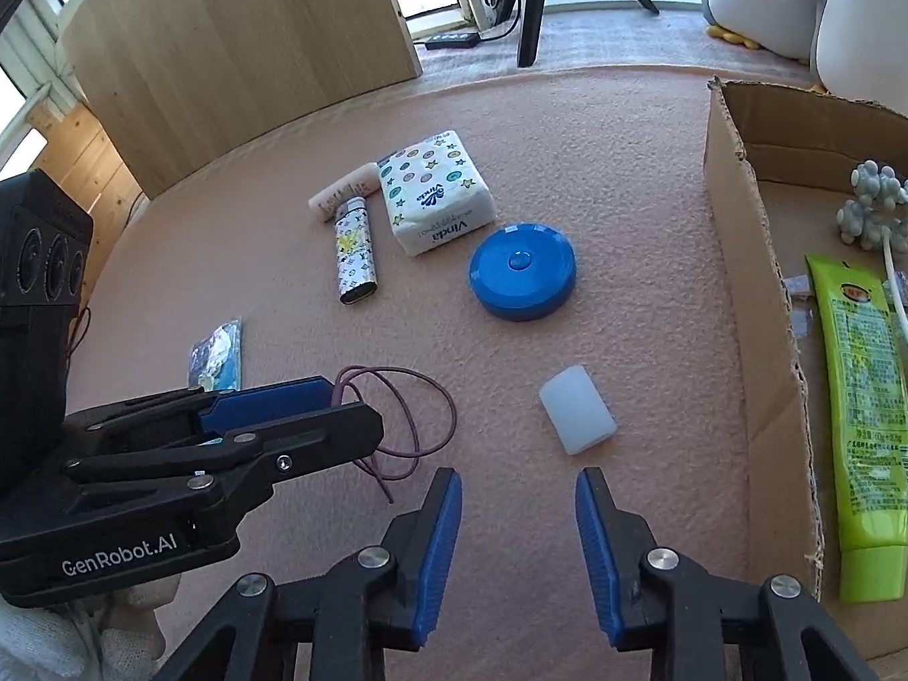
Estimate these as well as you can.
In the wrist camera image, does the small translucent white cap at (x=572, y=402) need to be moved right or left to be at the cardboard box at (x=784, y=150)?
right

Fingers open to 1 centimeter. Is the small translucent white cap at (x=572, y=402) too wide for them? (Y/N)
Y.

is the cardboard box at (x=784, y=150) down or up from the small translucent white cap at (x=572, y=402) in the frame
up

